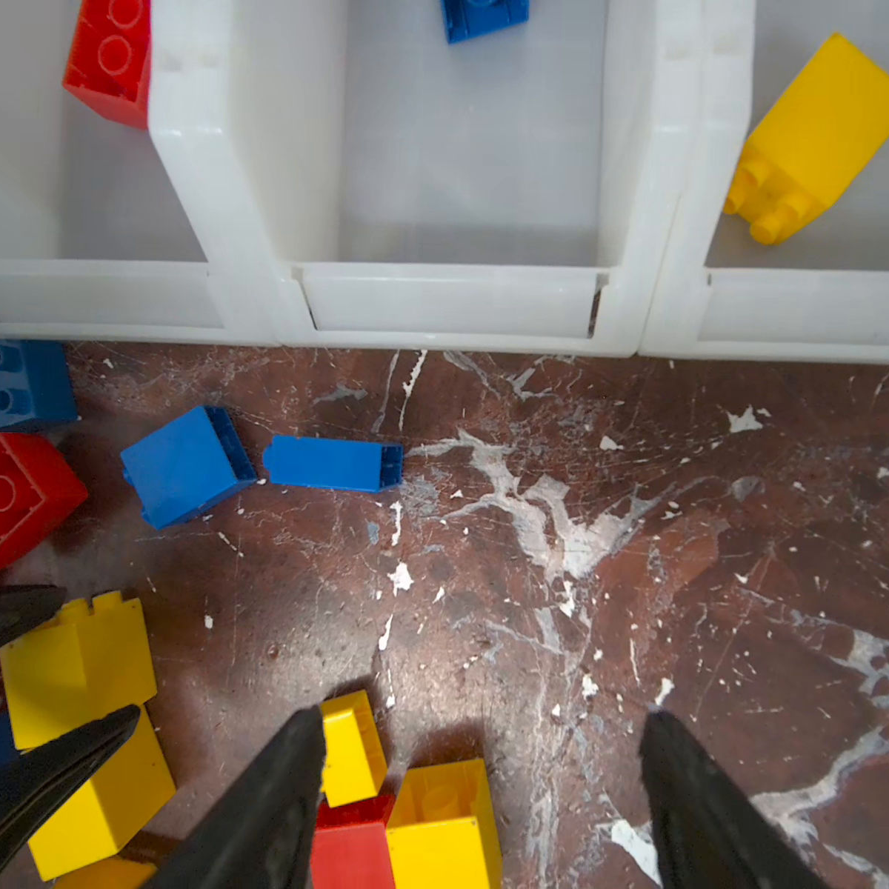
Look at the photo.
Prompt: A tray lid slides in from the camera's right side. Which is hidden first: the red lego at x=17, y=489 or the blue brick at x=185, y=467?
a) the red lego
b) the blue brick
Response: b

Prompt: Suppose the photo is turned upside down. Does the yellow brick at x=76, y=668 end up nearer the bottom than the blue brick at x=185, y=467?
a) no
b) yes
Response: a

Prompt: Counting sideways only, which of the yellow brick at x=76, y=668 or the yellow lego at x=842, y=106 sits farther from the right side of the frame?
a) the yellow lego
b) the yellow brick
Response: b

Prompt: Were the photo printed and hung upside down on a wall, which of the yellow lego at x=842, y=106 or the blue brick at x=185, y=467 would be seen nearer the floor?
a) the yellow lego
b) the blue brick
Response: a

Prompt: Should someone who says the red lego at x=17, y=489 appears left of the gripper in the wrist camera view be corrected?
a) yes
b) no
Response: b

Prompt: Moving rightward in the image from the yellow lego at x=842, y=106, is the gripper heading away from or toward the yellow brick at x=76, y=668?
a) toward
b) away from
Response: b

